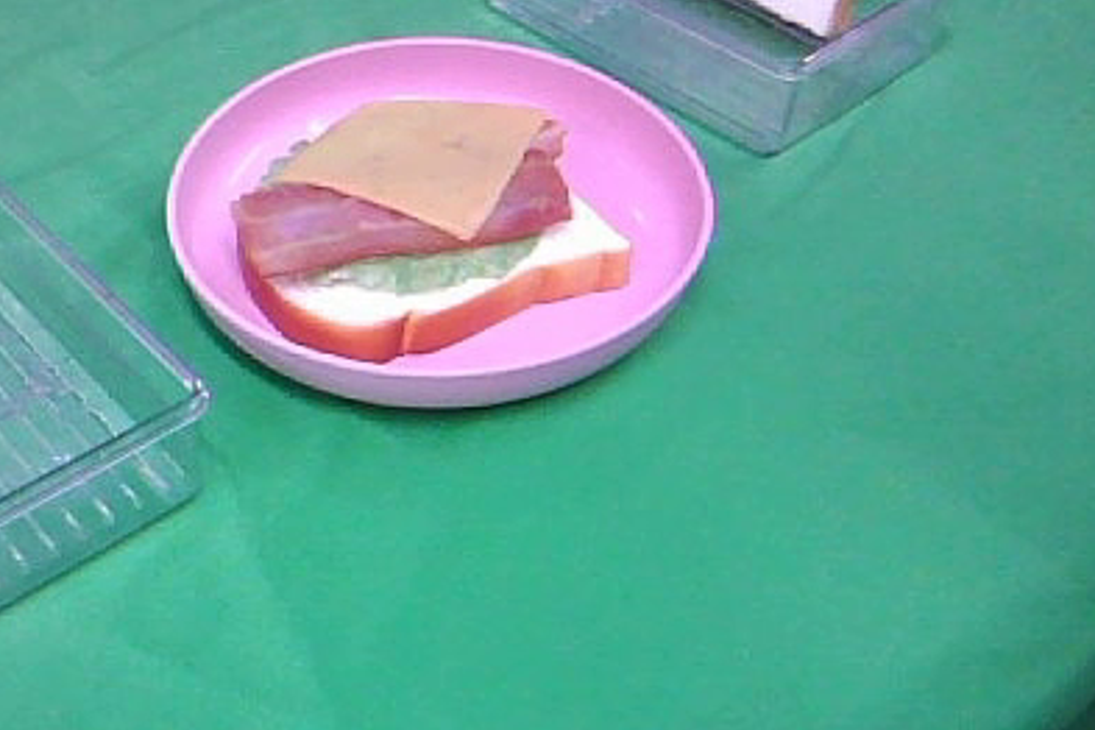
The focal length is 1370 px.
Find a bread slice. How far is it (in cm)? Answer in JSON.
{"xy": [330, 316], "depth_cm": 50.1}
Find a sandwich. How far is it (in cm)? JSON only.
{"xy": [422, 221], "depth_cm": 51.7}
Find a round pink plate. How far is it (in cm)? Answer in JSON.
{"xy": [633, 162], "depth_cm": 56.7}
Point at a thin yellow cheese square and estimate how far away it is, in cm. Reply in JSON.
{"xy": [436, 162], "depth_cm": 54.1}
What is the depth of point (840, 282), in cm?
53.9
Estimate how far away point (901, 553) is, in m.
0.453
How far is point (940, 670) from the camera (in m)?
0.425
